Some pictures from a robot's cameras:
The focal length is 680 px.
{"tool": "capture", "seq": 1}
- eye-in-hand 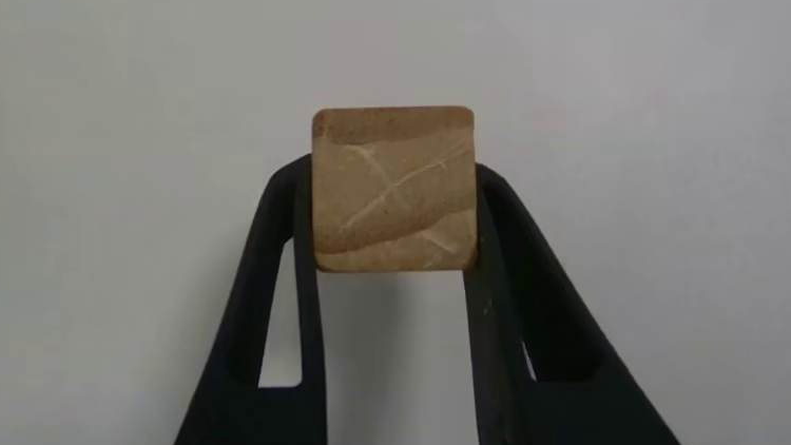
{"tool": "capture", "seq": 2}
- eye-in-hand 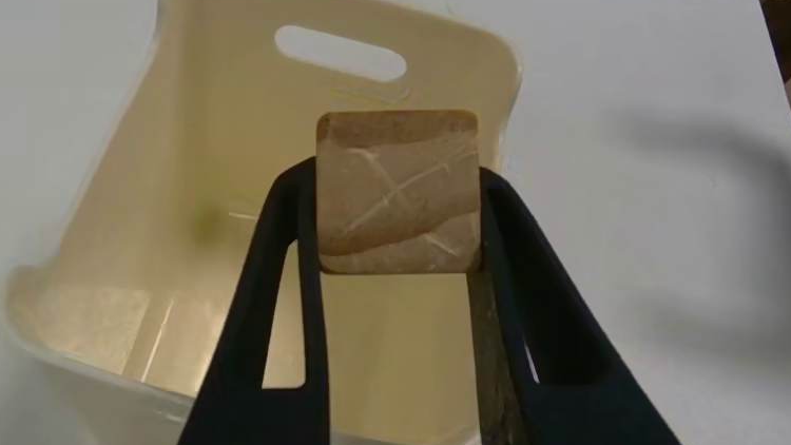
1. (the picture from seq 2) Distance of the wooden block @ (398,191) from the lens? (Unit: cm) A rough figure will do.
I'd say 11 centimetres.
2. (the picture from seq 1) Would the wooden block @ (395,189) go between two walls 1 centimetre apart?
No.
